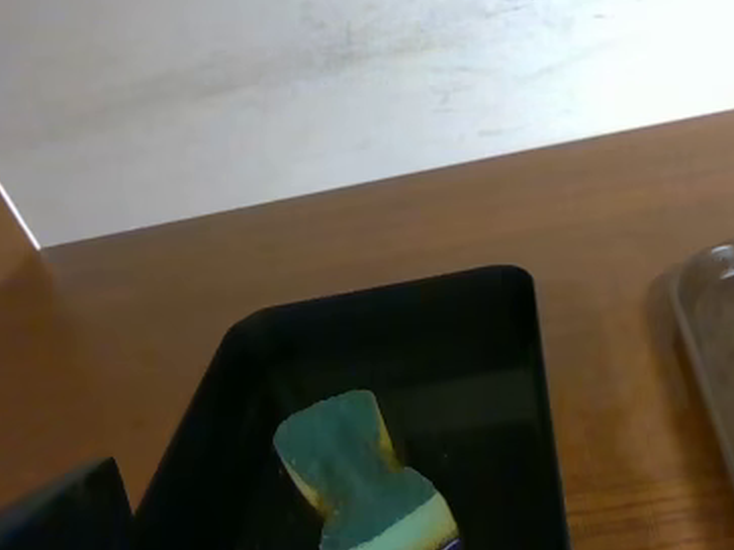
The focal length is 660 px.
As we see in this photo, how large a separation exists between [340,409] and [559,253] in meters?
0.20

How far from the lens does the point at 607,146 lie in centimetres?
56.3

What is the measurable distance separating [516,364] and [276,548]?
15.4 cm

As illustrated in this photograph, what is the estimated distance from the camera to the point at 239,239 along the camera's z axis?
0.64 m

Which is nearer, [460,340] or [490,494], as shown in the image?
[490,494]

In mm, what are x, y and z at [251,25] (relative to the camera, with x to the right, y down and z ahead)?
(-102, -224, 599)

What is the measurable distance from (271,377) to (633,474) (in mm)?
231

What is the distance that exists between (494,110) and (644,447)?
387mm

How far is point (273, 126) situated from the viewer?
2.139 ft

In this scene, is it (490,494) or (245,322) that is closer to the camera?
(490,494)

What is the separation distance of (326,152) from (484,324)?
325mm

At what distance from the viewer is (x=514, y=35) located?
557 millimetres

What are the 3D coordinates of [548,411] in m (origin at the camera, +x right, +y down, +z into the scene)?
(0.086, 0.064, 0.302)

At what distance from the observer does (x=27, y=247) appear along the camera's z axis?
2.548 feet

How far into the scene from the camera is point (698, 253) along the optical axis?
37.5 centimetres

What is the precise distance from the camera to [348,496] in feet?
0.97

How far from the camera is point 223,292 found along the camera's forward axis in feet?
1.84

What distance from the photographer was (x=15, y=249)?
758 mm

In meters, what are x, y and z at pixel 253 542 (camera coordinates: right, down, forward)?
(-0.054, 0.130, 0.333)

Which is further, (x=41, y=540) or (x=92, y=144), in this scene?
(x=92, y=144)

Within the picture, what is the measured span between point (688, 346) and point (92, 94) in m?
0.59

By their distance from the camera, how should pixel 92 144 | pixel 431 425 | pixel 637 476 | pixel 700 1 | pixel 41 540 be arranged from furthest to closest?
pixel 92 144
pixel 700 1
pixel 431 425
pixel 637 476
pixel 41 540

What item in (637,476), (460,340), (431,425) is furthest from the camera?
(460,340)
